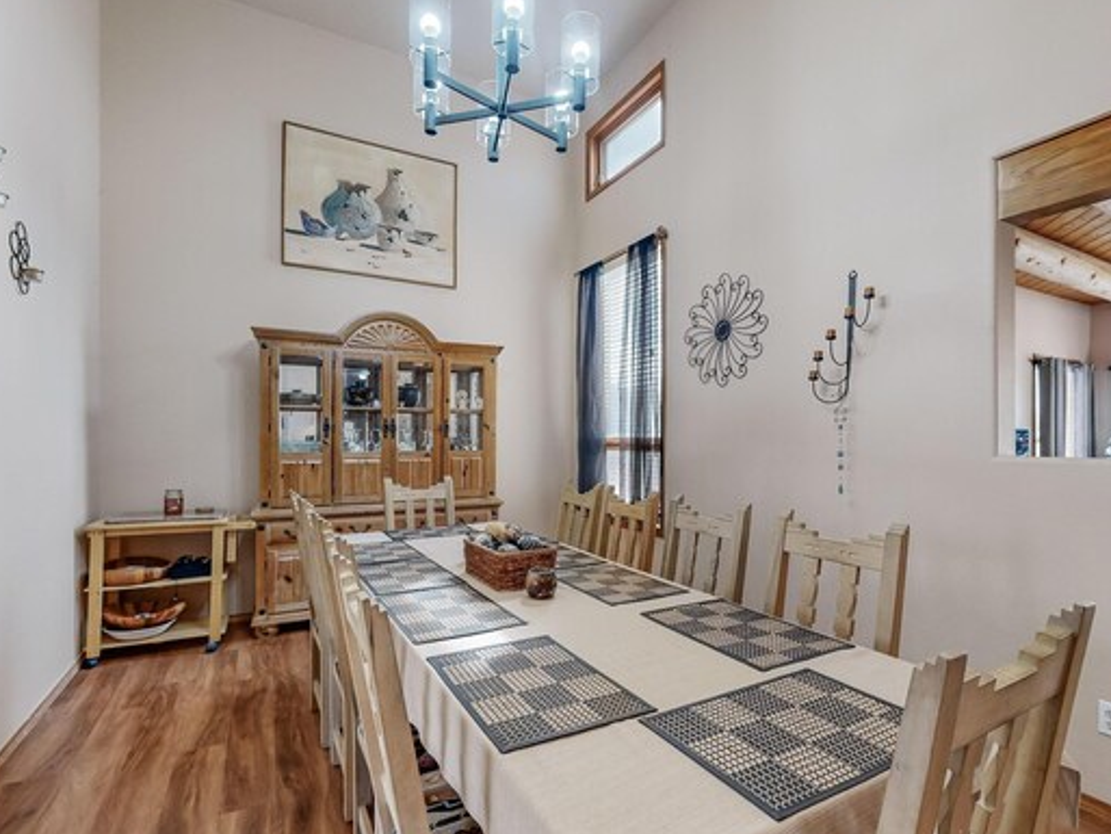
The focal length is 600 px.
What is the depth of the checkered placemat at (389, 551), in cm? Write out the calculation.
Edges: (354, 561), (424, 556)
True span ≈ 28.0 cm
Span in pixels = √((424 - 354)² + (561 - 556)²) = 70 px
Distance from the camera = focal length · true span / span in pixels = 600 · 28.0 / 70 = 240.0 cm
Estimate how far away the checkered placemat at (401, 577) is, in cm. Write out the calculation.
Edges: (362, 582), (450, 571)
True span ≈ 29.9 cm
Span in pixels = √((450 - 362)² + (582 - 571)²) = 89 px
Distance from the camera = focal length · true span / span in pixels = 600 · 29.9 / 89 = 201.6 cm
